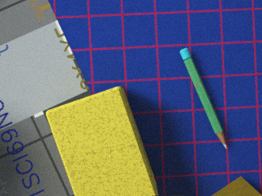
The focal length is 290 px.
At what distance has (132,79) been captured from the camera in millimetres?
247

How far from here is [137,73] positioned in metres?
0.247

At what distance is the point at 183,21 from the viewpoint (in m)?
0.243

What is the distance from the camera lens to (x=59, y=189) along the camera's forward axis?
0.830ft

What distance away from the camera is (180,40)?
244 mm

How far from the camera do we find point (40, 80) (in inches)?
9.79

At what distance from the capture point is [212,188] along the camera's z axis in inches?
9.83

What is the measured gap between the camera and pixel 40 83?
24.9 centimetres
